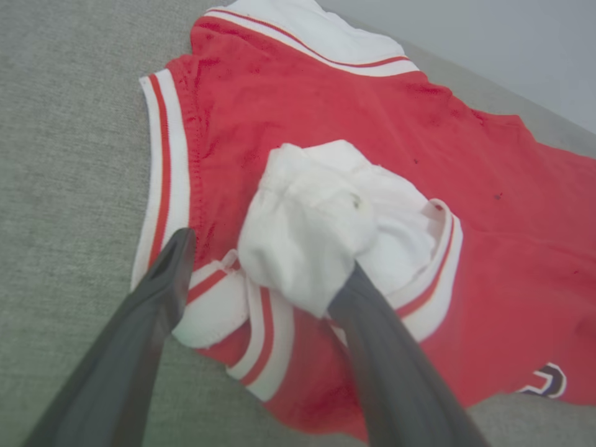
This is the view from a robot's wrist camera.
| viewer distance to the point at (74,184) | 11.3 cm |
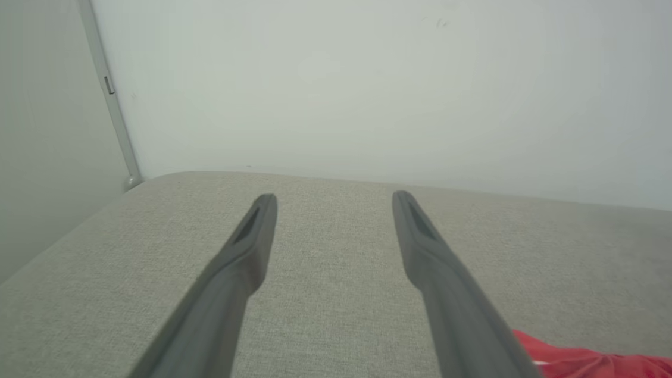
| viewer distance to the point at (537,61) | 51.1 cm |
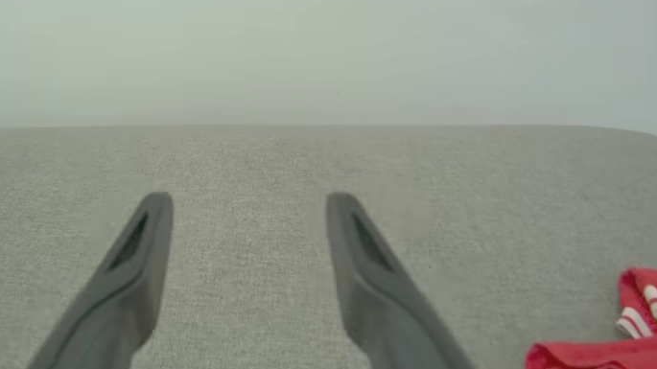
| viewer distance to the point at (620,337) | 28.0 cm |
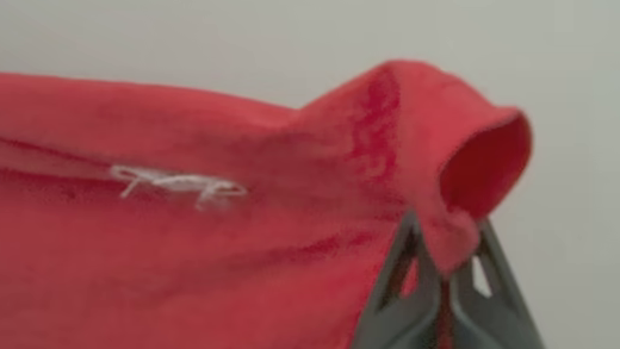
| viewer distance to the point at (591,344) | 27.7 cm |
